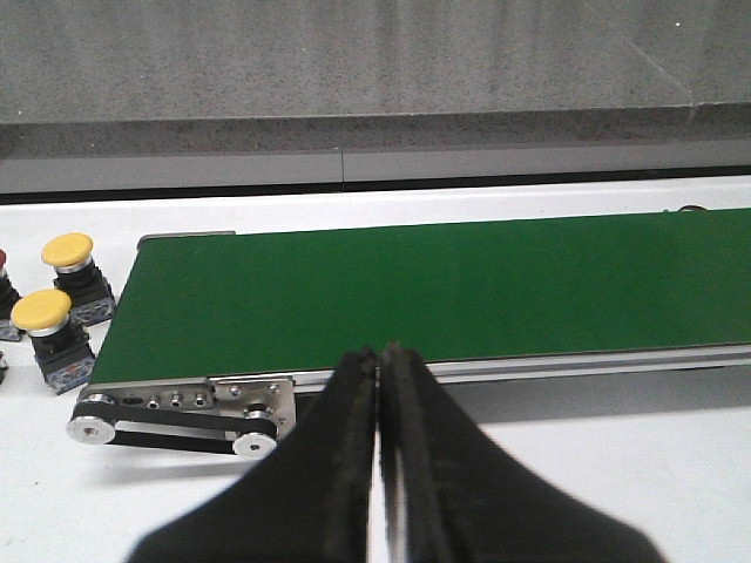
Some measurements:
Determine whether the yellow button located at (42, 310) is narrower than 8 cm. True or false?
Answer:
true
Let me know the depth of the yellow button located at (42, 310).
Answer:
approximately 16.0 in
